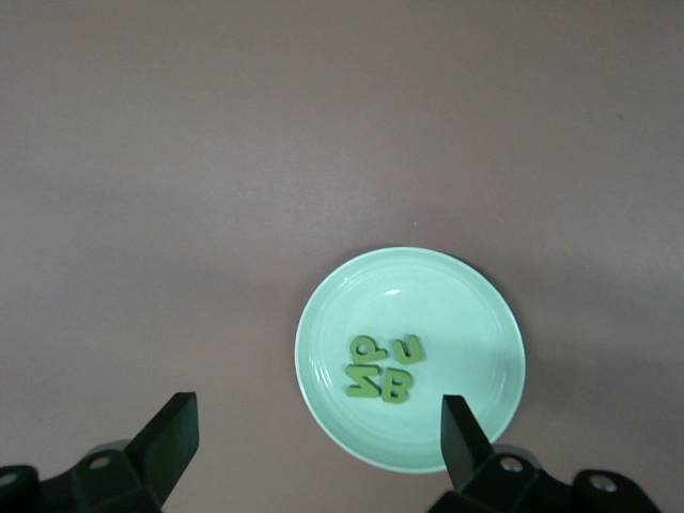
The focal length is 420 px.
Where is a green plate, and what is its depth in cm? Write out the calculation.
Pixel: (390, 294)
Edge pixels: (312, 413), (504, 303)
Size in the image = sqrt((504 - 312)^2 + (413 - 303)^2) = 221 px
True size: about 19.8 cm
Distance from the camera = focal length * true size / size in the image = 420 * 19.8 / 221 = 37.6 cm
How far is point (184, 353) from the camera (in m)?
0.439
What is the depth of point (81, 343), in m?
0.468
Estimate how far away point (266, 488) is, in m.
0.425
